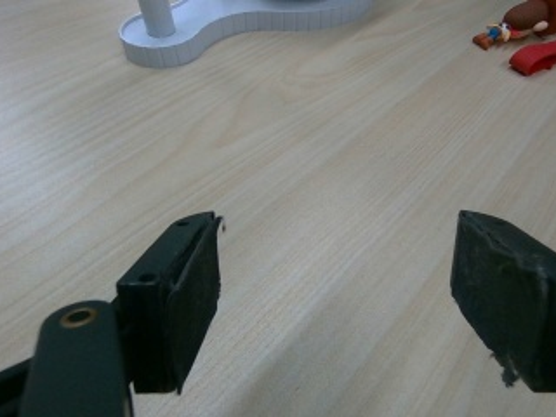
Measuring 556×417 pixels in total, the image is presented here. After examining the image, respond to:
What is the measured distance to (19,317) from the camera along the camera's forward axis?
159 mm

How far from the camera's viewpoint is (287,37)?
30.1 cm

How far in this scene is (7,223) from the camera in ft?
0.619

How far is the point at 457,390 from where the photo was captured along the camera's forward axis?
0.447 feet

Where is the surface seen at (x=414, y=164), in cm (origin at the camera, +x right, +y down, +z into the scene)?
(7.8, -2.5, 21.1)

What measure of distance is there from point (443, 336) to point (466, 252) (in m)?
0.075

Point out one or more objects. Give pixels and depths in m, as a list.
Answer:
- white stand [198,33]: 0.277 m

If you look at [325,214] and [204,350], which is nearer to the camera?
[204,350]

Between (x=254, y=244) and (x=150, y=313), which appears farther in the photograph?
(x=254, y=244)

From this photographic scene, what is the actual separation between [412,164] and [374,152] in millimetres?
23

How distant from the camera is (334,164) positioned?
0.211 metres

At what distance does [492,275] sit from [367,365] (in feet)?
0.261

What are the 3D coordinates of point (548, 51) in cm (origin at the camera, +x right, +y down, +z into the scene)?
(20.3, -11.9, 26.7)

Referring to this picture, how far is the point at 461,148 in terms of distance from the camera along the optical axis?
0.218 metres

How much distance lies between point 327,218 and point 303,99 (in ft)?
0.323

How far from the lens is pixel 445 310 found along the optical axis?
15.6 centimetres

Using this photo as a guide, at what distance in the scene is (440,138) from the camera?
0.224 meters

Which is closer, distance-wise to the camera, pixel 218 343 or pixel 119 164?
pixel 218 343
